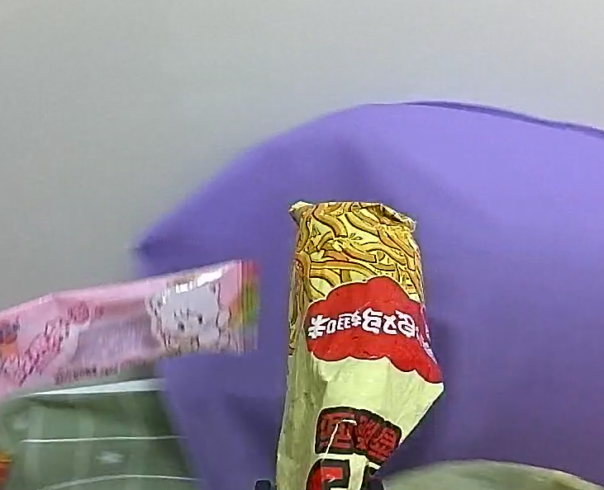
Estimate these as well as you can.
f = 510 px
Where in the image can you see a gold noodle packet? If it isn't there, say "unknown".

(357,411)

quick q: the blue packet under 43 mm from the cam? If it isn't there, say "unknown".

unknown

